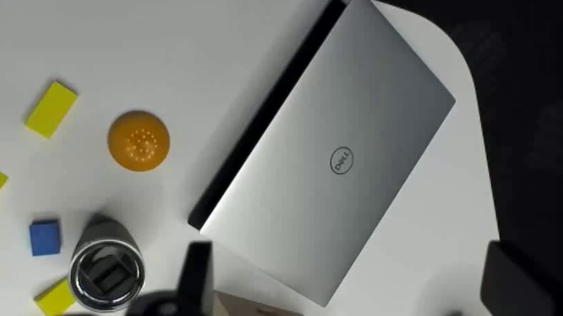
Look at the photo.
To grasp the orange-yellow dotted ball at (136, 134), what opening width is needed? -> 6.9 cm
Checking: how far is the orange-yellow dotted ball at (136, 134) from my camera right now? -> 58.2 cm
